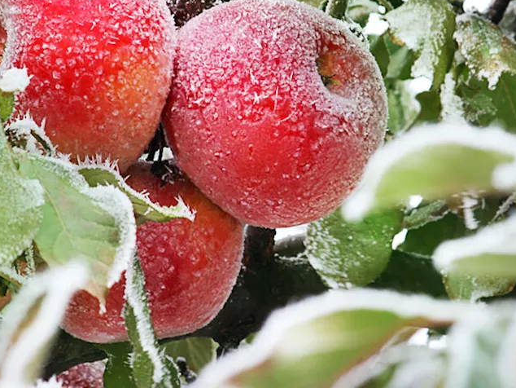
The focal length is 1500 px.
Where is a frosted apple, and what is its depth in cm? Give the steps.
Pixel: (274, 110)
Edges: (229, 4), (318, 217)
Span in pixels = sqrt((318 - 229)^2 + (217 - 4)^2) = 231 px
True span ≈ 8.2 cm
Distance from the camera = focal length * true span / span in pixels = 1500 * 8.2 / 231 = 53.2 cm
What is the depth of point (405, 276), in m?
0.645
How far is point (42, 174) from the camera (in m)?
0.471
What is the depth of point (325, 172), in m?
0.532
